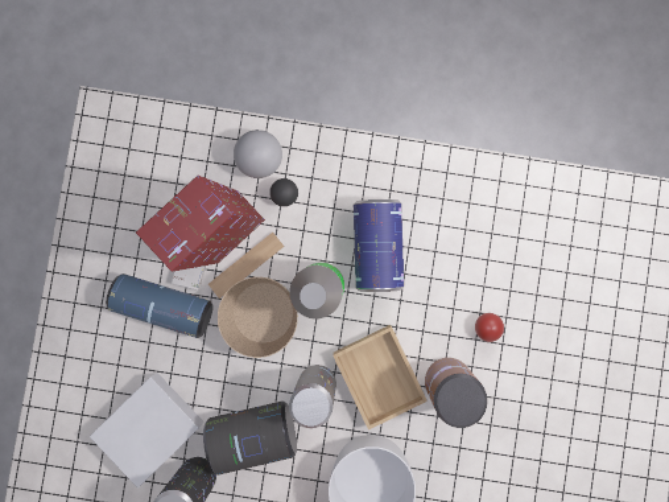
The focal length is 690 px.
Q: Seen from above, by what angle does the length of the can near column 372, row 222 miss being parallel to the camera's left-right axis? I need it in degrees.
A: 88 degrees
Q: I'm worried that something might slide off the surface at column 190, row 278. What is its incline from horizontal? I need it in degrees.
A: 0 degrees
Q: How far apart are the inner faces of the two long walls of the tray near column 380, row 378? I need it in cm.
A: 7.9 cm
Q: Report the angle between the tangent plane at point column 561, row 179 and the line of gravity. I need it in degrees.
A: 90 degrees
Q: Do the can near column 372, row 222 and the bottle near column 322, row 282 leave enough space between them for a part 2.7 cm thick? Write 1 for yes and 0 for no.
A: 0
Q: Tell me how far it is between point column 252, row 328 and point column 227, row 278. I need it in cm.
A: 7.8 cm
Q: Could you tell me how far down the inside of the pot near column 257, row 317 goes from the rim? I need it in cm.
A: 5.3 cm
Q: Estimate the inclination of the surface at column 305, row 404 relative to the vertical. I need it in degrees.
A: 90 degrees
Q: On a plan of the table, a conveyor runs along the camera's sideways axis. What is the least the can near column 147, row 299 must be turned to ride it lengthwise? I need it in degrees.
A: 17 degrees
